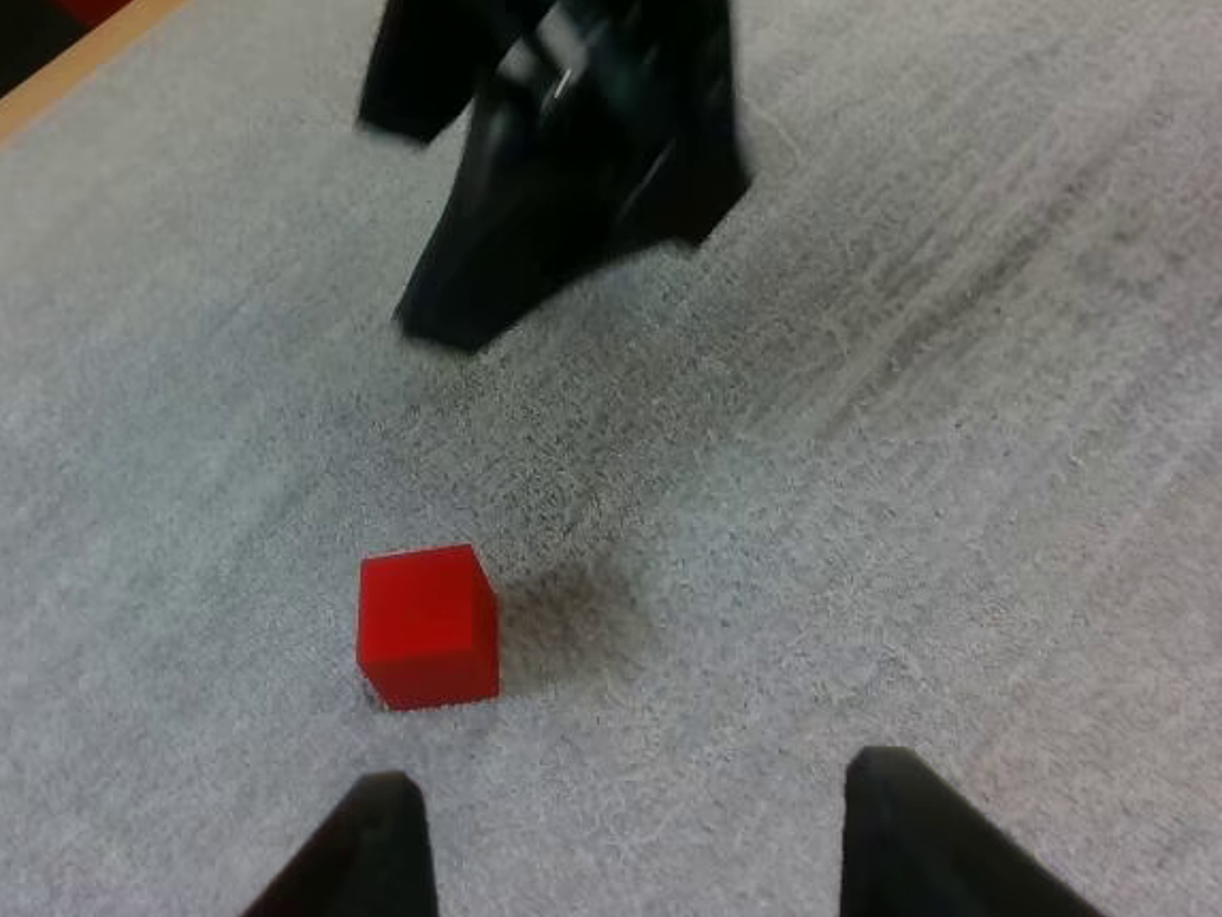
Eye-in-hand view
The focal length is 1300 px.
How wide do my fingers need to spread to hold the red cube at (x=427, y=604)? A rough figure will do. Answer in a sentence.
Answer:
My estimate is 5 cm.
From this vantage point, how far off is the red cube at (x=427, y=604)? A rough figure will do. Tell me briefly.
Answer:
Maybe 41 cm.
